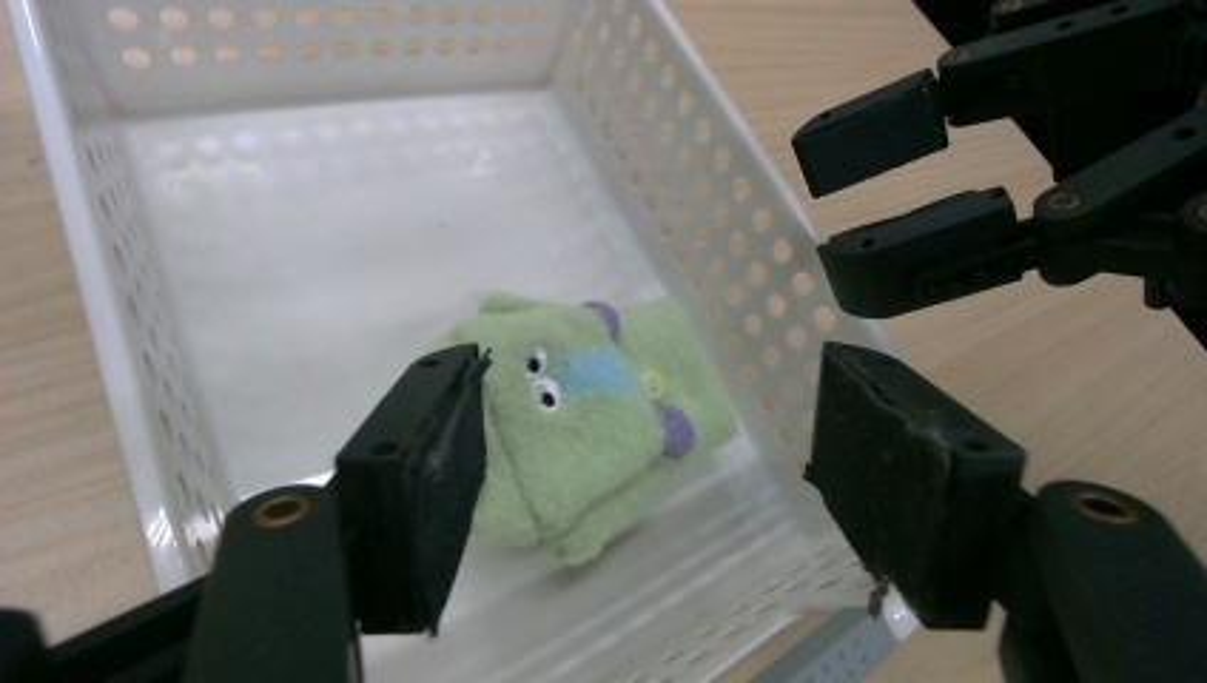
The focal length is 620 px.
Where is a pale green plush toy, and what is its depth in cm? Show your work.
Pixel: (604, 399)
Endpoints: (578, 306), (612, 537)
Size in pixels = sqrt((612 - 578)^2 + (537 - 306)^2) = 233 px
Physical size ≈ 7.6 cm
Distance from the camera = focal length * physical size / size in pixels = 620 * 7.6 / 233 = 20.2 cm
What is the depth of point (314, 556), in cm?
6.0
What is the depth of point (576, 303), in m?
0.270
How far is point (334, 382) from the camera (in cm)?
21.4
